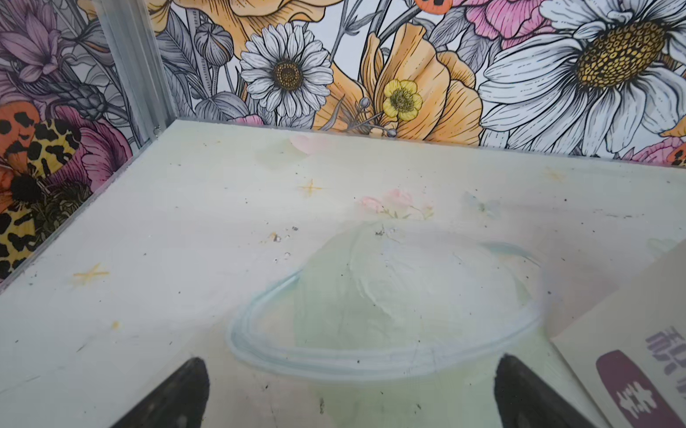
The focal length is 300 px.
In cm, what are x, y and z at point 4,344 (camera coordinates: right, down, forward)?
(-21.0, 7.6, 19.3)

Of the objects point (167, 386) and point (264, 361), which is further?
point (264, 361)

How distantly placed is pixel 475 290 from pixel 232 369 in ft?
0.631

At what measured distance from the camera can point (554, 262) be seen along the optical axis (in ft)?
0.902

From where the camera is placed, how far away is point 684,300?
135 mm

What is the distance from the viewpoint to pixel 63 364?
18.8cm

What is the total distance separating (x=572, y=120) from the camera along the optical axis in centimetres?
43.7

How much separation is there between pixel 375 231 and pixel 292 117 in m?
0.256

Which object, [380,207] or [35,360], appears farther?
[380,207]

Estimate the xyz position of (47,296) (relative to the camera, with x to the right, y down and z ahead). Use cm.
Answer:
(-20.9, 5.5, 21.8)

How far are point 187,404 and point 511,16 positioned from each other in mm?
470

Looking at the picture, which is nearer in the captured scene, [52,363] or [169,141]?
[52,363]

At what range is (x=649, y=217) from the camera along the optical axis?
0.338 m

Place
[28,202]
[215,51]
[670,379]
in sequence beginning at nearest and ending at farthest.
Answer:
[670,379] → [28,202] → [215,51]

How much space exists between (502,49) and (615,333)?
350 mm

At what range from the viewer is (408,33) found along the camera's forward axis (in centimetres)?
37.7

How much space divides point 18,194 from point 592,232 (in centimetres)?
56.7

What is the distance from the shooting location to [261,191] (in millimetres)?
320

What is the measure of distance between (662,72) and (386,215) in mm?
445

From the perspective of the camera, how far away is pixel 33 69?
0.927 ft

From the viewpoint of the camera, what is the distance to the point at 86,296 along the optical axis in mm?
220

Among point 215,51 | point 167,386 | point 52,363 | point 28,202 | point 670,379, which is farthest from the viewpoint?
point 215,51

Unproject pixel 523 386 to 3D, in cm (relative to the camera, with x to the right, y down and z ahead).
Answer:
(5.1, 4.6, 8.3)
